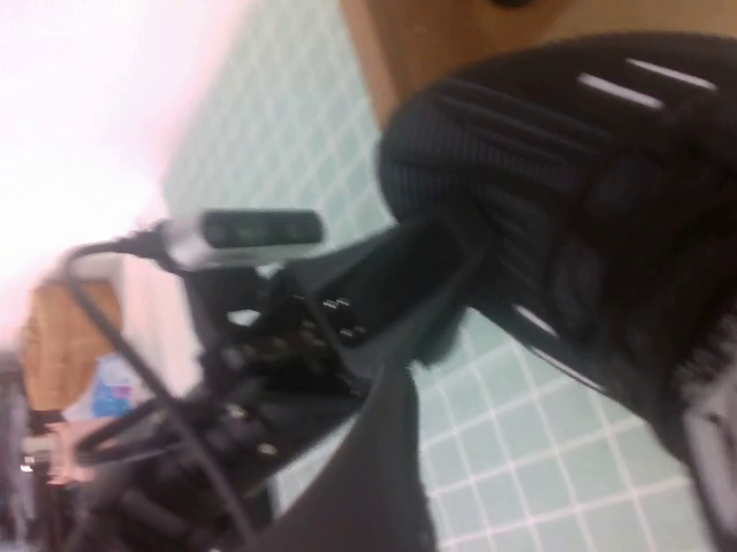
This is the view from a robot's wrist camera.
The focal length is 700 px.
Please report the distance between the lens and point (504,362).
Roughly 53.4 cm.

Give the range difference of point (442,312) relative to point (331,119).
Roughly -44.0 cm.

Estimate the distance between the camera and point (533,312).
Roughly 23.3 cm.

